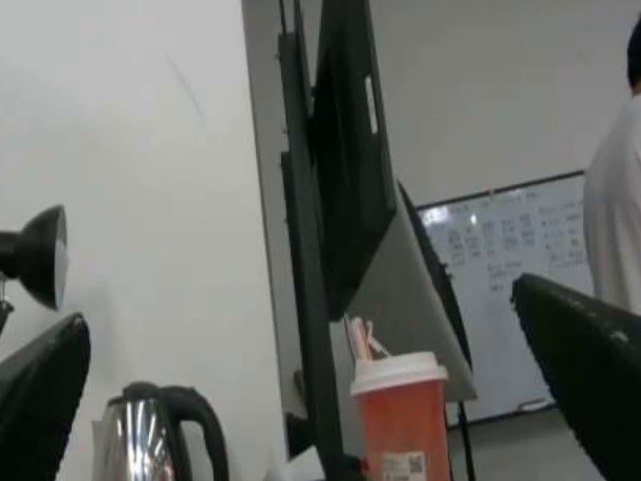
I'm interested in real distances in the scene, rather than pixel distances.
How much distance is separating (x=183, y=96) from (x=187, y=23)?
118 millimetres

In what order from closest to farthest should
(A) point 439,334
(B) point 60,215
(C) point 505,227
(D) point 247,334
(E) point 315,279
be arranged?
(B) point 60,215 < (D) point 247,334 < (E) point 315,279 < (A) point 439,334 < (C) point 505,227

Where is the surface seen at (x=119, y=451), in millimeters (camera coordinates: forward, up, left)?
(710, -233, 296)

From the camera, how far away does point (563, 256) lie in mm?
2856

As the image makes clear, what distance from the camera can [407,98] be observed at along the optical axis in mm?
3154

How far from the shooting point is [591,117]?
318.2cm

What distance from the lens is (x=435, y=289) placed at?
5.961 feet

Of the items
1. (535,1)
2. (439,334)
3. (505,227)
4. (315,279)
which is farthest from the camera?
(535,1)

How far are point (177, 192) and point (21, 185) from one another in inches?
12.12

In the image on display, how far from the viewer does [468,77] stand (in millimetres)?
3202

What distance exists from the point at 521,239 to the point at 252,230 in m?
2.268

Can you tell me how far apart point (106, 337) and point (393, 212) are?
0.533 metres

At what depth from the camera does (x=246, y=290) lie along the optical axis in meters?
0.908

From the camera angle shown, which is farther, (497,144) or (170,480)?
(497,144)

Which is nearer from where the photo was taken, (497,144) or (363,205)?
(363,205)

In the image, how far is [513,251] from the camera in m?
2.850

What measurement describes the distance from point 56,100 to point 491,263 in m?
2.368

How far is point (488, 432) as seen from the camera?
2.842 m

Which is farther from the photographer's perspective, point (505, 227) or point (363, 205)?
point (505, 227)

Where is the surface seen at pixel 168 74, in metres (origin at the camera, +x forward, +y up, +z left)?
(0.979, 0.245, 0.300)

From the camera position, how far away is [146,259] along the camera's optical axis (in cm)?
90.8

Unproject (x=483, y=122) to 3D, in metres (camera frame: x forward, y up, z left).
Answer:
(3.135, 0.513, -0.934)

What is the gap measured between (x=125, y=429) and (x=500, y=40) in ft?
10.164
